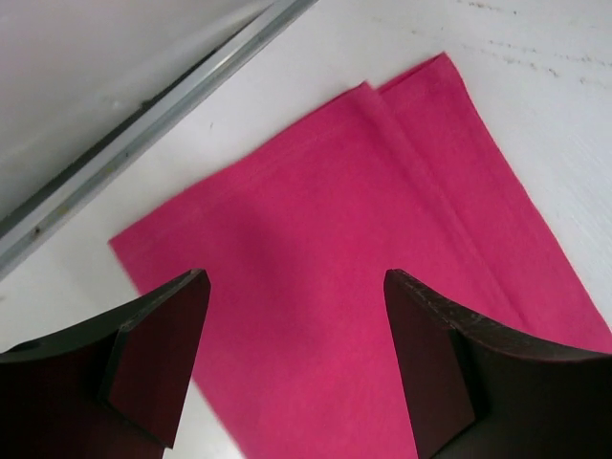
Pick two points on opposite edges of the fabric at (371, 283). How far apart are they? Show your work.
Real size ≈ 25.2 cm
Edges: (199, 385), (525, 194)
Size in pixels = √((525 - 199)² + (385 - 194)²) = 378 px
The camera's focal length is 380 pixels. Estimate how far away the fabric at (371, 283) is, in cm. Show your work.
Depth = focal length · real size / size in pixels = 380 · 25.2 / 378 = 25.3 cm
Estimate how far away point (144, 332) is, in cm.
9.4
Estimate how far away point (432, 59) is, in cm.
25.3
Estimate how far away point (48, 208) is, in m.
0.294
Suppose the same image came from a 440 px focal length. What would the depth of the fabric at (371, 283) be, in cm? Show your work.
Depth = focal length · real size / size in pixels = 440 · 25.2 / 378 = 29.3 cm
